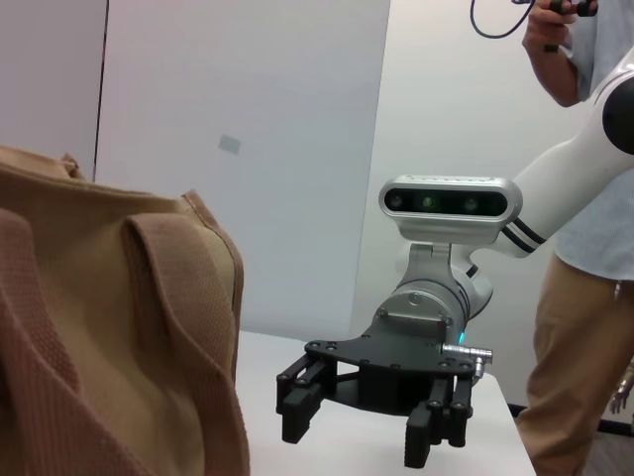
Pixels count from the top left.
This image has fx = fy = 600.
### Say the depth of the spot at <528, 102>. Measure in metres.
2.35 meters

### how far is the spot at <528, 102> from the spot at <299, 275> in real life
Measure in metres.
1.79 meters

### Quick one: the spot at <536, 414> or the spot at <512, 91>, which is farther out from the camera?
The spot at <512, 91>

### Between the spot at <414, 134> and the spot at <536, 414>, how far is it in metres?
1.39 meters

### Quick one: depth of the spot at <414, 134> in metres?
2.39 meters

### From where this photo was taken, how far away is the spot at <299, 275> in metres?
0.88 meters

### Measure how far the spot at <331, 137> and the spot at <512, 91> are from each other. Measure in metres.
1.72 meters

### How far away does the spot at <296, 34> sit from the point where this was shot in metres?
0.84 meters

